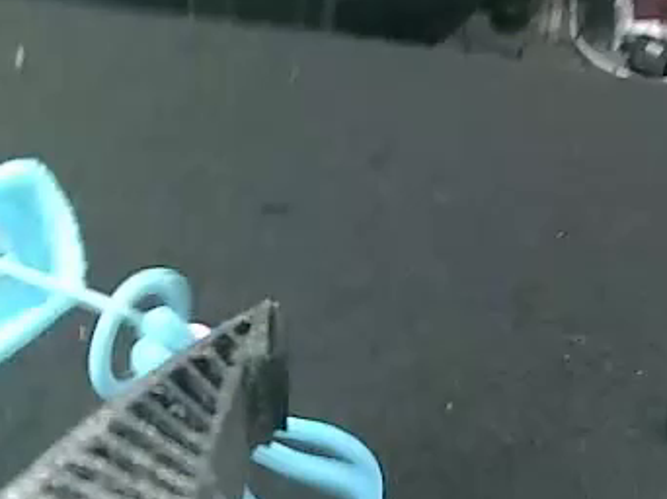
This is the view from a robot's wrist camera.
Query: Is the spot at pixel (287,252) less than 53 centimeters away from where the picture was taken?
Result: yep
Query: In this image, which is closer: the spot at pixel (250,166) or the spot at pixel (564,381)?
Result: spot at pixel (564,381)
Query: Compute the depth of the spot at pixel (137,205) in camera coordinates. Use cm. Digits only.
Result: 34.9
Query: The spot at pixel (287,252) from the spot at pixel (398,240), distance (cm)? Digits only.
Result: 4.2
